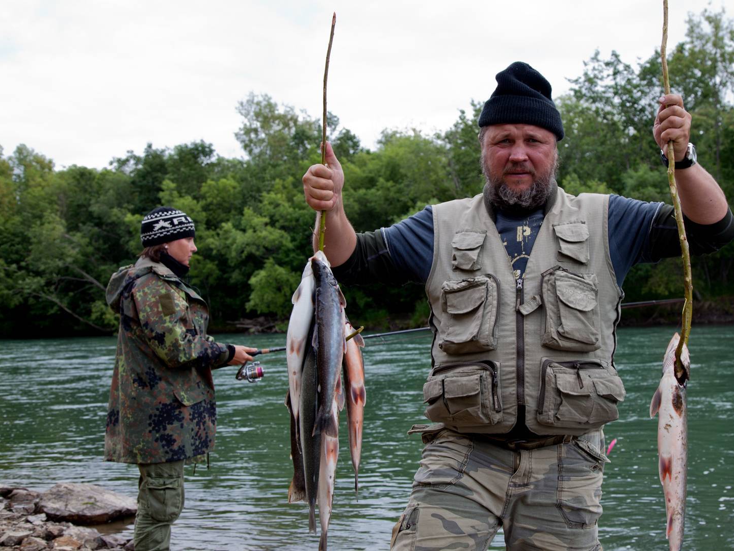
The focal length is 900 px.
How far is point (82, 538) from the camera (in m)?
6.613
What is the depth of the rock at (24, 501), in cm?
780.5
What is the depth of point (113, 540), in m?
6.625
